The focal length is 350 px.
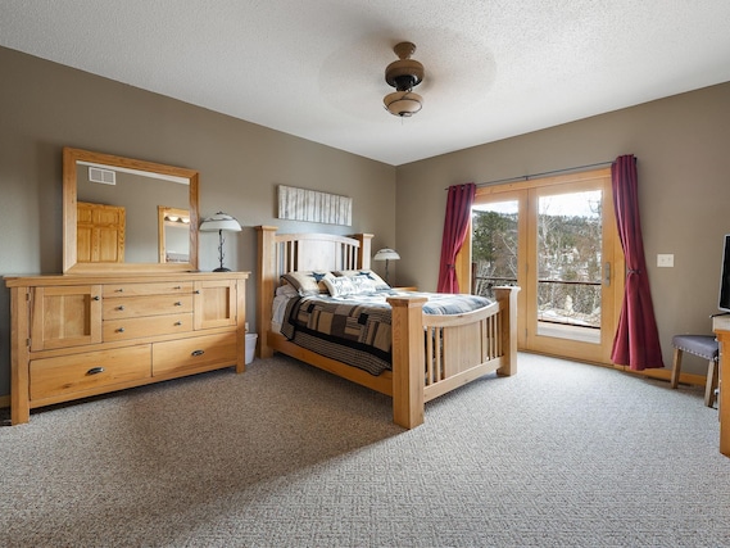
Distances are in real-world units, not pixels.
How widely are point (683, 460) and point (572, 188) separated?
2.78 meters

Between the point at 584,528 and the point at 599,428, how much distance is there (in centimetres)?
107

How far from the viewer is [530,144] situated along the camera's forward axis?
4043 millimetres

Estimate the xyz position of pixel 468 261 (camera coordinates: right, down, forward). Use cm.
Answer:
(140, -17, 470)

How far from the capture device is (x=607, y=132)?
3533 millimetres

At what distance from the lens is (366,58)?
256 centimetres

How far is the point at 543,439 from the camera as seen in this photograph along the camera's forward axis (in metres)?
2.11

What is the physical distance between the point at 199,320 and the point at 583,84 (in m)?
3.86

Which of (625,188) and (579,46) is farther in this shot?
(625,188)

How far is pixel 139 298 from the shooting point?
269 centimetres

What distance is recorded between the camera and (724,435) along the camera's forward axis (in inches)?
77.4

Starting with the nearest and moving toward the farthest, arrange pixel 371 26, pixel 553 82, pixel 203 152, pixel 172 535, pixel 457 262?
pixel 172 535, pixel 371 26, pixel 553 82, pixel 203 152, pixel 457 262

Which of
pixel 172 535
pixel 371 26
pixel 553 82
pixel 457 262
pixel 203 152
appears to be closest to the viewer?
pixel 172 535

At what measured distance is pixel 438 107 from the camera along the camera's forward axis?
3.31m

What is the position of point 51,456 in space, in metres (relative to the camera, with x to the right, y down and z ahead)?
(-1.70, 0.99, 1.86)

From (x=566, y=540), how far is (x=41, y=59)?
439 centimetres

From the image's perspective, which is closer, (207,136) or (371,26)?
(371,26)

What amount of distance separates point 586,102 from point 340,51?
2399 mm

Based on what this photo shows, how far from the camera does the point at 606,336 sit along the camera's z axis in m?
3.63

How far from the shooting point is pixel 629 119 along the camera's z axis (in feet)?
11.2

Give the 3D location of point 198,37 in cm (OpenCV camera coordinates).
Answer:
(-115, -163, 237)

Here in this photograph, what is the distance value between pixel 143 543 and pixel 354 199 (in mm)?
4218

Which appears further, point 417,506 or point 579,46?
point 579,46
